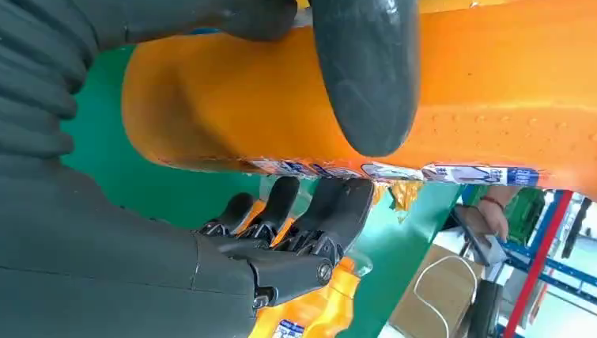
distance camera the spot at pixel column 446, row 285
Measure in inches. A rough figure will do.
29 inches
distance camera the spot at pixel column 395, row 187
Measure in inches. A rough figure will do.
22 inches
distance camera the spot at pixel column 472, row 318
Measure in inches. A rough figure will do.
28 inches
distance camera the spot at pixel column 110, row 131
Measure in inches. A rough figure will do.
9 inches
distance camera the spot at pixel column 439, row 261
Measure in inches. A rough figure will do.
31 inches
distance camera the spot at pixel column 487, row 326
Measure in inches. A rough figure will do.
28 inches
